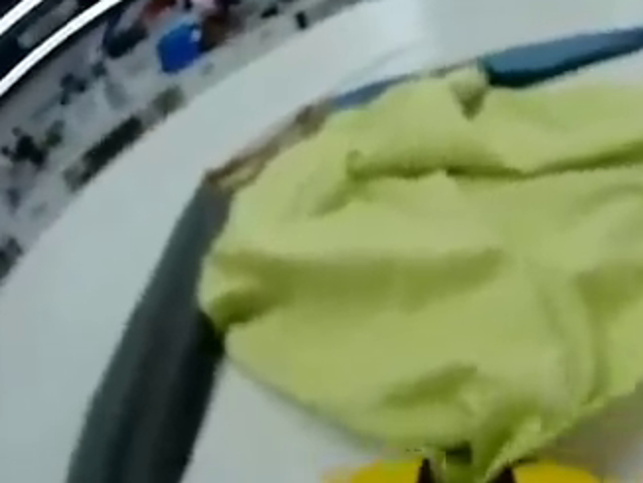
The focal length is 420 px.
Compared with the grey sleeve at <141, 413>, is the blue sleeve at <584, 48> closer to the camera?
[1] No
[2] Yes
1
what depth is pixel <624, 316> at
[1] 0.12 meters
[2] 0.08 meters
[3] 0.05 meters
1
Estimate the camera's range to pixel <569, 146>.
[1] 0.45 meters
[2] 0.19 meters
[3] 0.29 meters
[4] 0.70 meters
2
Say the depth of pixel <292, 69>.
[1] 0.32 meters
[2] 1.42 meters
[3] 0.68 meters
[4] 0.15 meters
3
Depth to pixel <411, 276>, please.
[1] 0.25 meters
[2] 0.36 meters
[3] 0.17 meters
3
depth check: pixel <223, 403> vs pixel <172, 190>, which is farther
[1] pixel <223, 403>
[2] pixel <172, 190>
2
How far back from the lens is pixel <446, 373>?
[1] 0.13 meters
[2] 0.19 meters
1
